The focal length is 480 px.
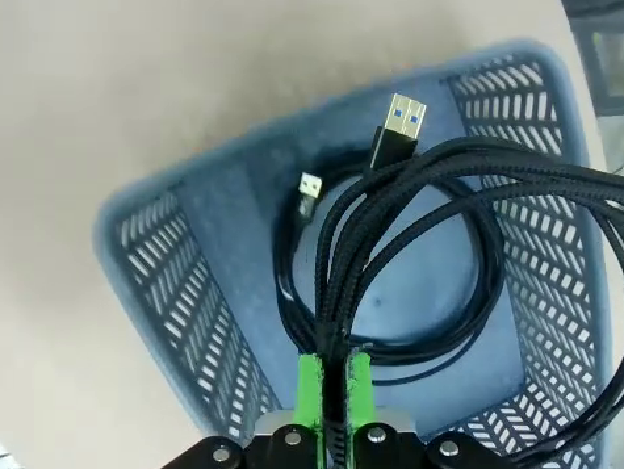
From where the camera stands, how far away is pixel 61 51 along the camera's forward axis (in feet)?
0.910

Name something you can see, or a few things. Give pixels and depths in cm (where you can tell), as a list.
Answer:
- gold USB plug (397, 129): 14.5 cm
- braided cable (486, 256)
- basket (172, 256): 26.2 cm

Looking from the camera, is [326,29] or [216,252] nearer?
[326,29]

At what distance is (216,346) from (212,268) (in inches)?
2.62

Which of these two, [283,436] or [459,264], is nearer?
[283,436]

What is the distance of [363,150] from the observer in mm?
313

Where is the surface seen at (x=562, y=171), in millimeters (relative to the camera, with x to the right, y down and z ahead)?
(75, -20, 128)

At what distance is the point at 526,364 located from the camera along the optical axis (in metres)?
0.366

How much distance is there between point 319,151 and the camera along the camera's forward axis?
1.019 feet

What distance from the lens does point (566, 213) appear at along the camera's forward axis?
229mm

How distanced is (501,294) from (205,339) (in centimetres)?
22.9

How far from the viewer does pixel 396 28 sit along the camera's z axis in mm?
294

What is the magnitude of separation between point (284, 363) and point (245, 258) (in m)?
0.089

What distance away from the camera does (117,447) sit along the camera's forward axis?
1.201 feet

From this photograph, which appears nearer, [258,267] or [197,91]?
[197,91]

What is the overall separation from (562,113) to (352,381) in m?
0.160

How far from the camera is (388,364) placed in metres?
0.350

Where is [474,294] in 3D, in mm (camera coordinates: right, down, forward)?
(124, 46, 346)
